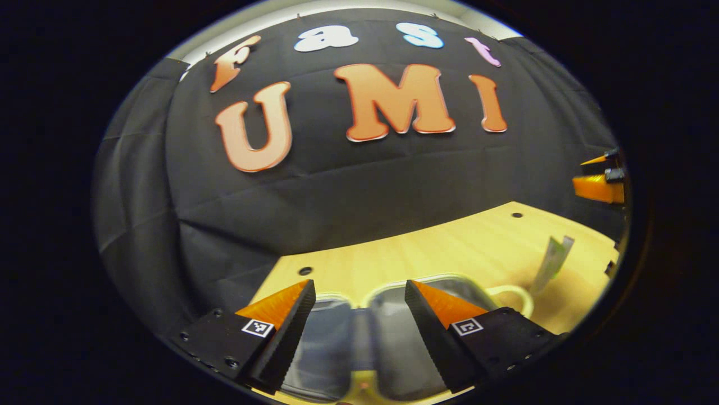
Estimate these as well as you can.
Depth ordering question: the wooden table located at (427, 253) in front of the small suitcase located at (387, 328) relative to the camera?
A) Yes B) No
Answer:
B
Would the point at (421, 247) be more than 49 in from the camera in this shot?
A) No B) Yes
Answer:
A
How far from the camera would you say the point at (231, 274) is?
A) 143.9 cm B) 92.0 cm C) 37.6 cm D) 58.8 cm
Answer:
D
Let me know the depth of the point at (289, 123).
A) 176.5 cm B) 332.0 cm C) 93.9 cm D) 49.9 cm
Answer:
D
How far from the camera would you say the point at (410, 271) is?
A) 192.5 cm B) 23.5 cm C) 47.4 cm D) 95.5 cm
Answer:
C
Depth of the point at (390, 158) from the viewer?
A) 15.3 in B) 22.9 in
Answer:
B
